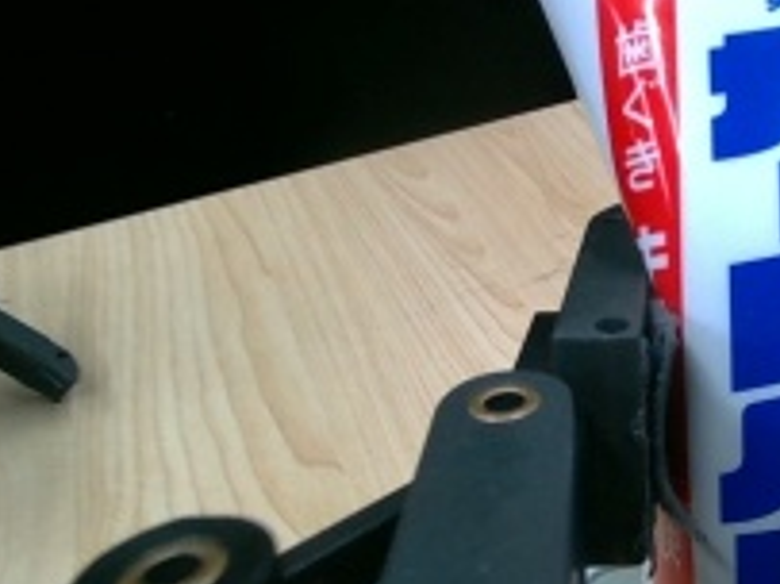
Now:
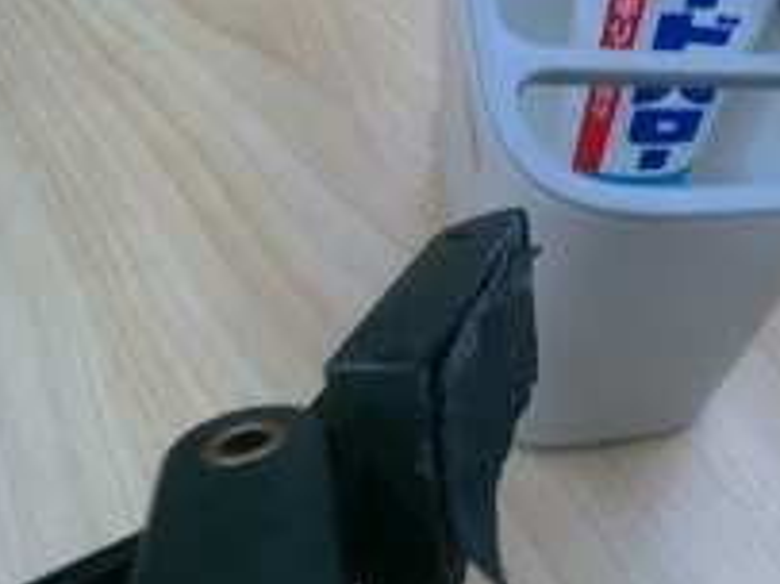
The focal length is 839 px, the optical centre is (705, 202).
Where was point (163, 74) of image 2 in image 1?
out of view
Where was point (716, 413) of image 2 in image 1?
out of view
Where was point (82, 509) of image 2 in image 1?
out of view
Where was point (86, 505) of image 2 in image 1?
out of view
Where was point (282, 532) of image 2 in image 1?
on the gripper
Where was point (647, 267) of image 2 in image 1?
out of view
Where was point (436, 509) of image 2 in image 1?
on the gripper
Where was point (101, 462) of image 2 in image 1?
out of view
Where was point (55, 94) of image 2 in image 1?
out of view
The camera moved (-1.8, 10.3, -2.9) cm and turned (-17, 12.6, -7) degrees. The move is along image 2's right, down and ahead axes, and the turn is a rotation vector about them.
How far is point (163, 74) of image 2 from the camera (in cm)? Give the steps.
Match in image 1: out of view, so can't triangulate
Estimated depth ≈ 26.6 cm
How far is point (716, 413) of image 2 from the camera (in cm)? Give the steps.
Match in image 1: out of view, so can't triangulate
Estimated depth ≈ 24.6 cm
